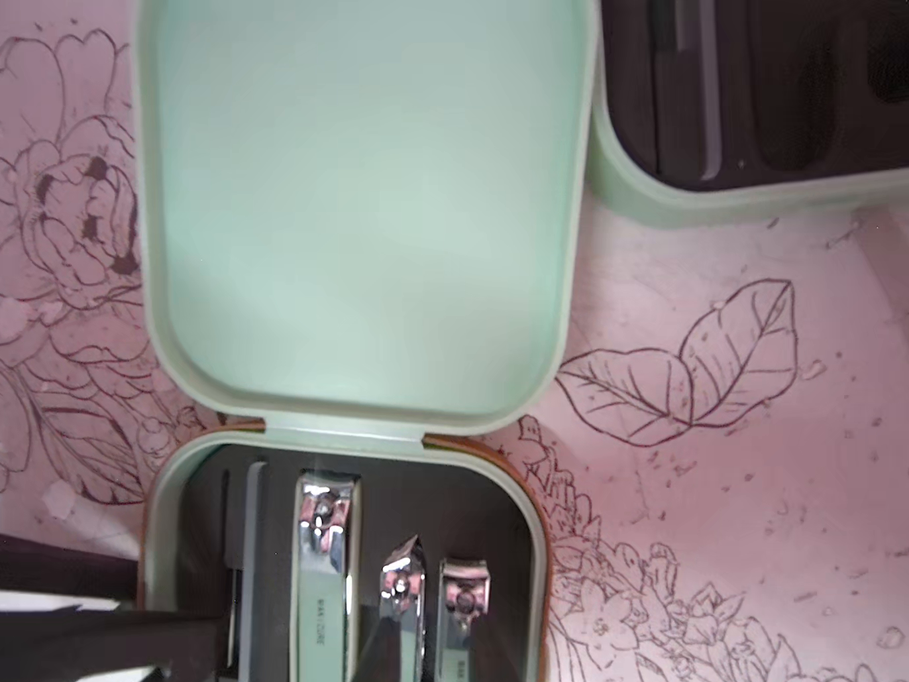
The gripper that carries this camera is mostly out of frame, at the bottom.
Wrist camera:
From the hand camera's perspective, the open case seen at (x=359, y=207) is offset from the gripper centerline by 3.0 inches up.
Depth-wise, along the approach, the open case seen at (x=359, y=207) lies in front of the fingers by 2.2 inches.
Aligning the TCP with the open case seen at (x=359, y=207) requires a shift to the left.
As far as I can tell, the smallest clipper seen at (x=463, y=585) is 4.6 inches from the camera.
